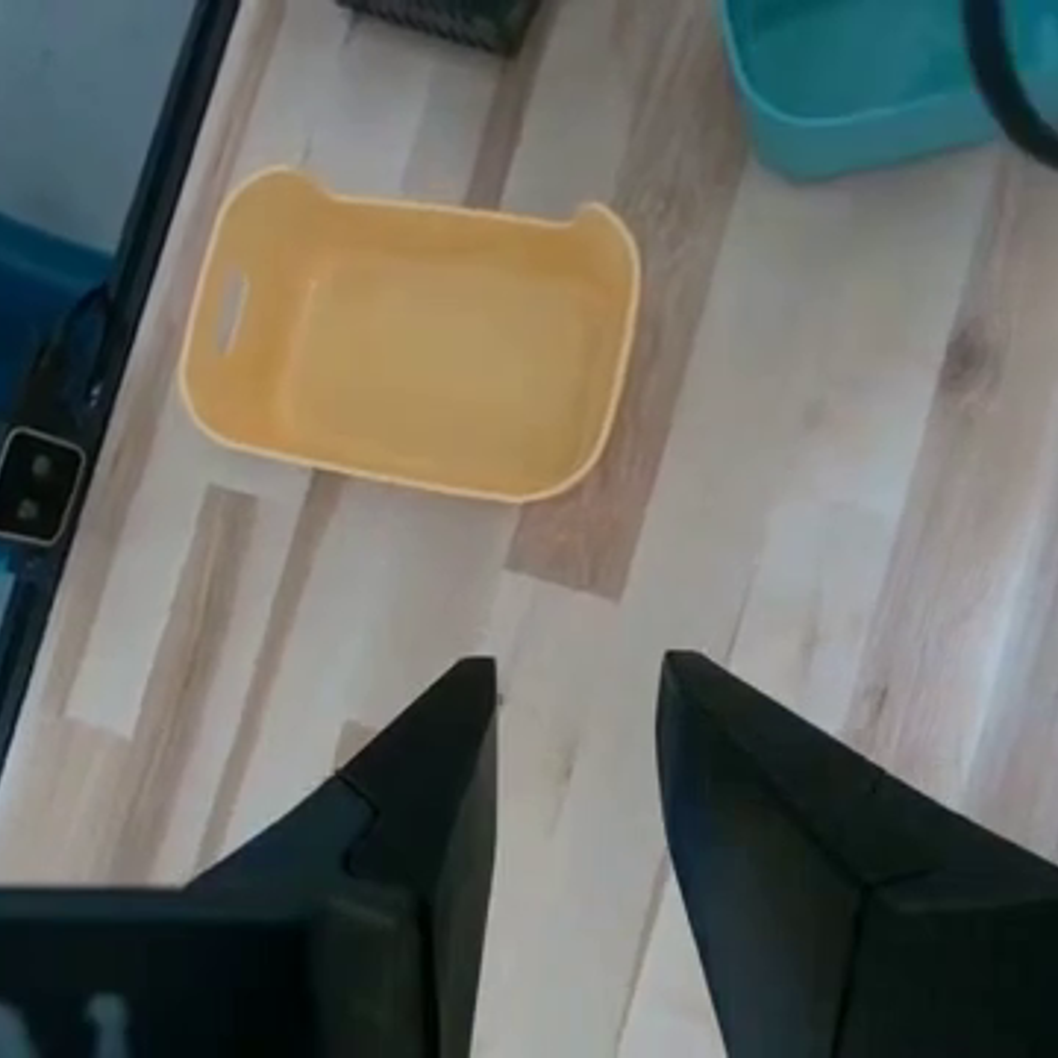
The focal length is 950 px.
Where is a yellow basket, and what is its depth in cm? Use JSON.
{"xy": [407, 351], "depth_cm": 38.7}
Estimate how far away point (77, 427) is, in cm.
40.6
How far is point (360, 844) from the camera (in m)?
0.062
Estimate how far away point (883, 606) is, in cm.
33.9
